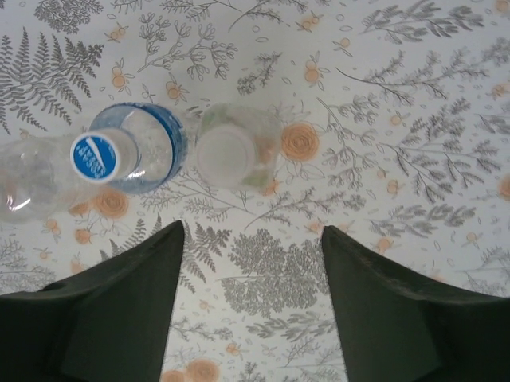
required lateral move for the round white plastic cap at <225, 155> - left
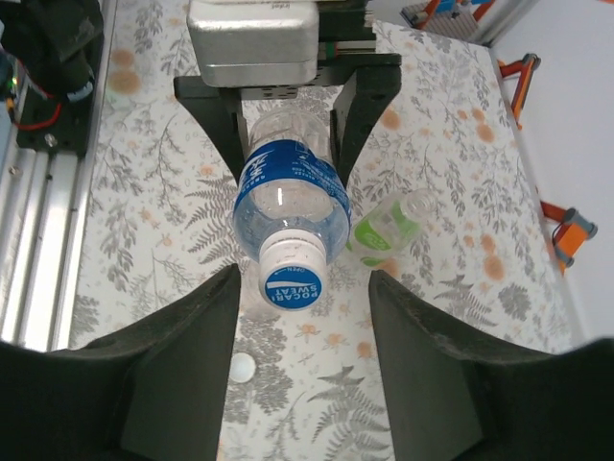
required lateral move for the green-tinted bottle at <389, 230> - right
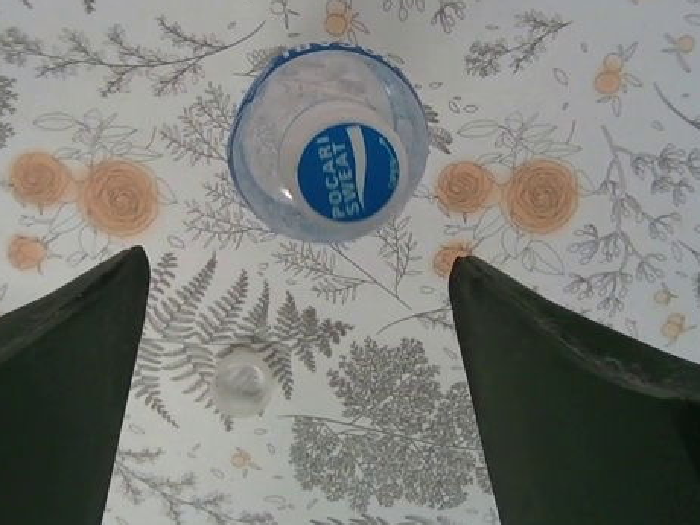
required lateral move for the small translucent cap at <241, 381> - left
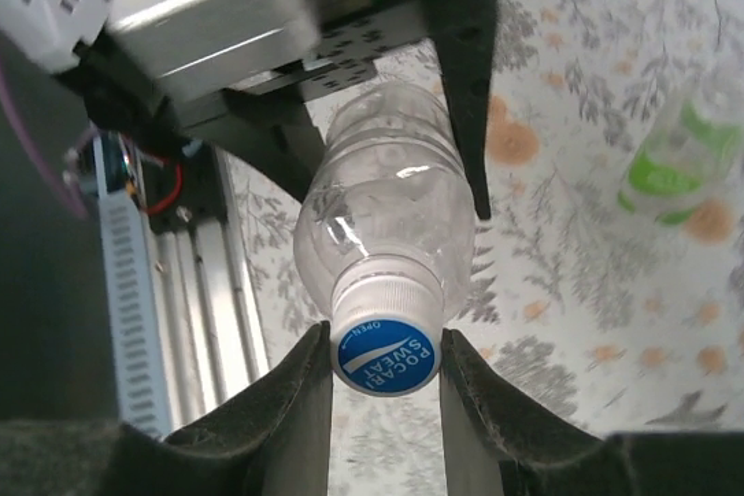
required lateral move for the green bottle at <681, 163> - right
